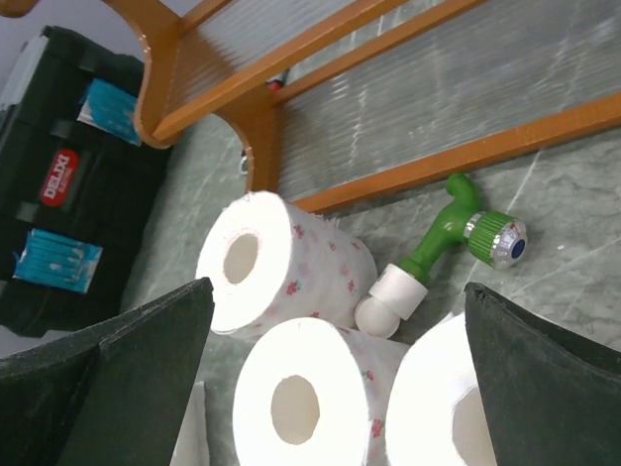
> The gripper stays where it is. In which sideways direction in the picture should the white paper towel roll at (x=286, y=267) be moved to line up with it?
right
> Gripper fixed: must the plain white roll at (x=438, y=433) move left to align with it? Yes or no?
yes
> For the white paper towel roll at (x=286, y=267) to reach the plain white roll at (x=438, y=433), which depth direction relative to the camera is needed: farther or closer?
closer
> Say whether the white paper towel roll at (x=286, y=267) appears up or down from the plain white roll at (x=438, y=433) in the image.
up
